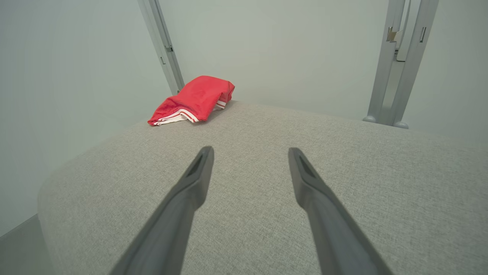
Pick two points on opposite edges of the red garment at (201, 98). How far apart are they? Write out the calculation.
Physical span: about 21.1 cm
Opposite edges: (163, 123), (227, 81)
Apparent span = sqrt((227 - 163)^2 + (123 - 81)^2) = 77 px
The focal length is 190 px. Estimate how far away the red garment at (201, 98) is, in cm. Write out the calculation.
Distance = focal length * physical span / apparent span = 190 * 21.1 / 77 = 52.1 cm
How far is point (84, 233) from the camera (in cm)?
25.9
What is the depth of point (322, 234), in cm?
6.6
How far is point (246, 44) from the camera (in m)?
0.757
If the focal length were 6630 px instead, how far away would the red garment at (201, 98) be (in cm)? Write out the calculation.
Distance = focal length * physical span / apparent span = 6630 * 21.1 / 77 = 1816.8 cm
